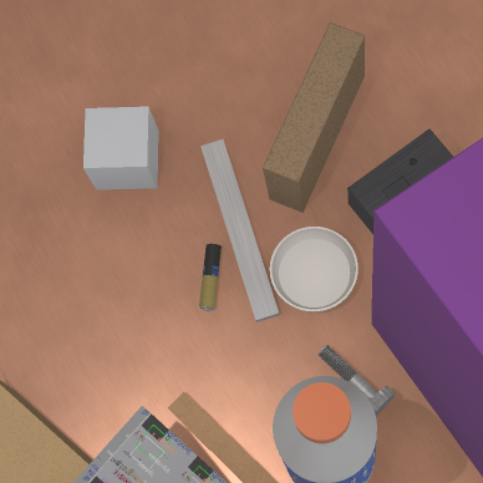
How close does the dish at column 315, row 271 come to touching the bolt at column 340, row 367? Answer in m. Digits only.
0.02
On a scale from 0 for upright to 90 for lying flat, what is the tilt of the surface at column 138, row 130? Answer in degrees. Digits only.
90
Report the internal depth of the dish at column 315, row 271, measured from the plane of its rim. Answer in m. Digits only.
0.01
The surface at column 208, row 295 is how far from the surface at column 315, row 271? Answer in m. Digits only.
0.07
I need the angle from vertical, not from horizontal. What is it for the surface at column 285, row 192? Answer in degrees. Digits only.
0
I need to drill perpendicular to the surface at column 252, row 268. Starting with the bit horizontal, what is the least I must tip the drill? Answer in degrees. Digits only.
90
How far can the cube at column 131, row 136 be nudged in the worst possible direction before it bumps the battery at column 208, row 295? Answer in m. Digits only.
0.06
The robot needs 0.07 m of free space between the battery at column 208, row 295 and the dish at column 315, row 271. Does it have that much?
nope
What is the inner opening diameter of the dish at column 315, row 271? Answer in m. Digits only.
0.06
